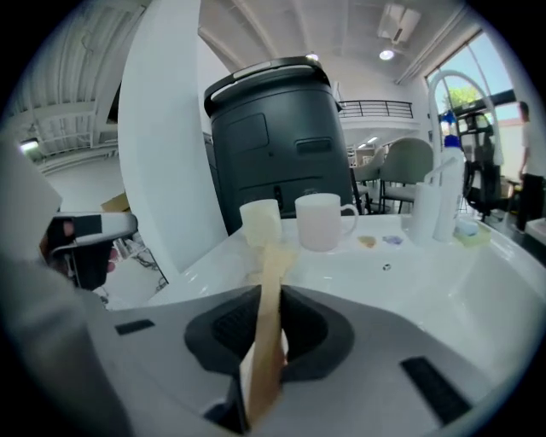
the depth at pixel (386, 244) (cm)? Format: JSON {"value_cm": 20.3}
Estimate the true distance between pixel (347, 156) and pixel (386, 244). (in cm) Format: JSON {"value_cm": 36.0}
Depth reading at pixel (255, 134) (cm)? Format: JSON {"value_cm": 39.6}
What distance separates pixel (224, 272) from the camera (cm)? Format: JSON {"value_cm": 21.8}
Give me the range from the camera to pixel (380, 220). (in cm) Format: JSON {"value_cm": 25.4}
From where the camera stands, is pixel (221, 178) or pixel (170, 176) closer? Format: JSON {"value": "pixel (170, 176)"}
please estimate depth for pixel (347, 156)
(in cm) Format: JSON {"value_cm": 41.4}
